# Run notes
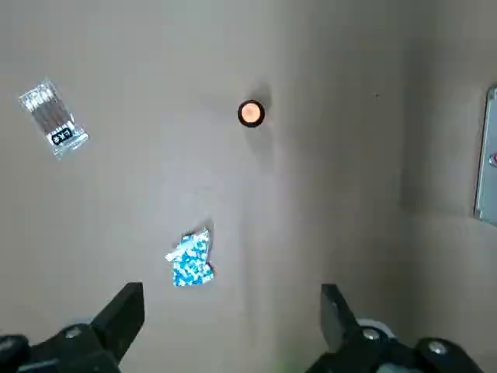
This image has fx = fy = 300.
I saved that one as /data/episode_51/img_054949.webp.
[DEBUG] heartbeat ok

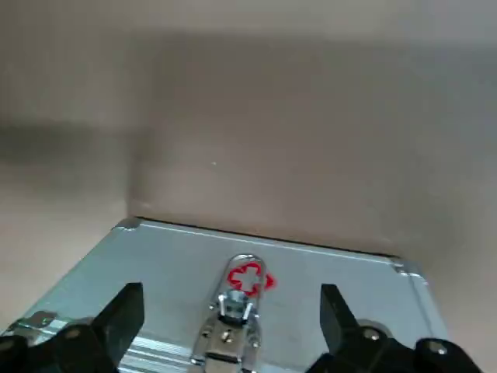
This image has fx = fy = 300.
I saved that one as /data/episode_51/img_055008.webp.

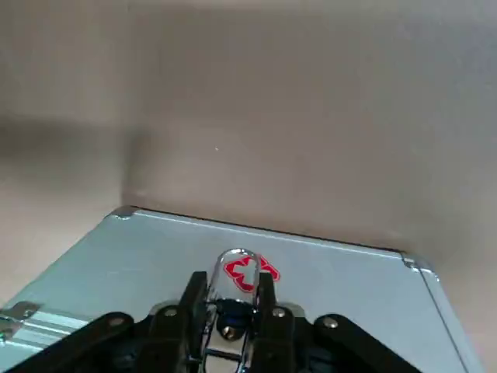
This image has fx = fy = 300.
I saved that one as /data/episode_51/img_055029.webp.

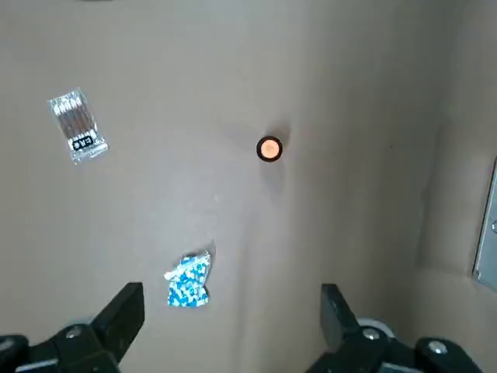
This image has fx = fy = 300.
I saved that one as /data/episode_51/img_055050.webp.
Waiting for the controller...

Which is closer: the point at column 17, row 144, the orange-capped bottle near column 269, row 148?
orange-capped bottle near column 269, row 148
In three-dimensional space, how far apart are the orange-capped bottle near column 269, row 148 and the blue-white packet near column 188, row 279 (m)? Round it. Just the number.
0.32
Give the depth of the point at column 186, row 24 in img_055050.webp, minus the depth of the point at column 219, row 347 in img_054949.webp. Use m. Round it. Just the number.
-0.10
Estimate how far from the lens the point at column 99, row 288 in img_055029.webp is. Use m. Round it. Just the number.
0.16
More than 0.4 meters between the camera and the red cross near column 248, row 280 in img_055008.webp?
no
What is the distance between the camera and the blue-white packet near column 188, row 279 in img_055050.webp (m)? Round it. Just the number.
0.61
